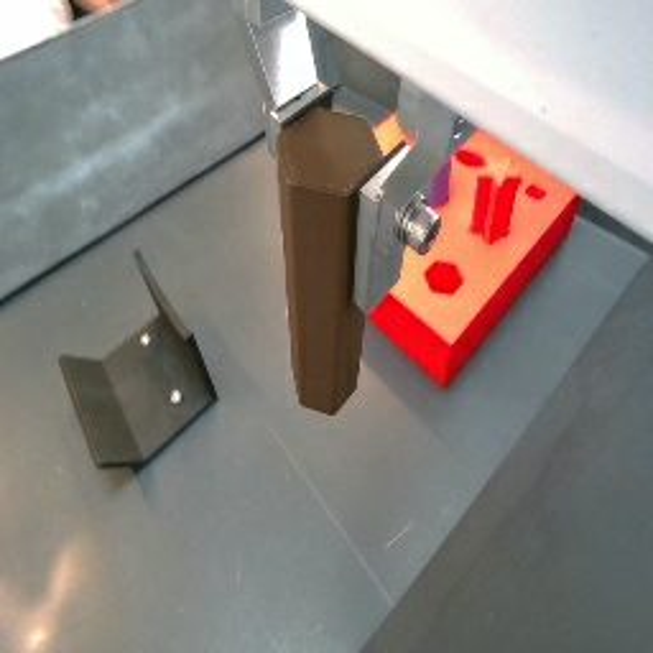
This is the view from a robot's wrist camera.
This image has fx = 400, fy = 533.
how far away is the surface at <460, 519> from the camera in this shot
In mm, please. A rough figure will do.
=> 295
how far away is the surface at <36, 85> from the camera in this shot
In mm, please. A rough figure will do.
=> 521
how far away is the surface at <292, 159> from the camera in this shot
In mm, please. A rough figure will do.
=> 115
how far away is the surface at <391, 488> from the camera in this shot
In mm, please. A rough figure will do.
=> 322
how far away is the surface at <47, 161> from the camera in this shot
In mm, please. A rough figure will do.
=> 519
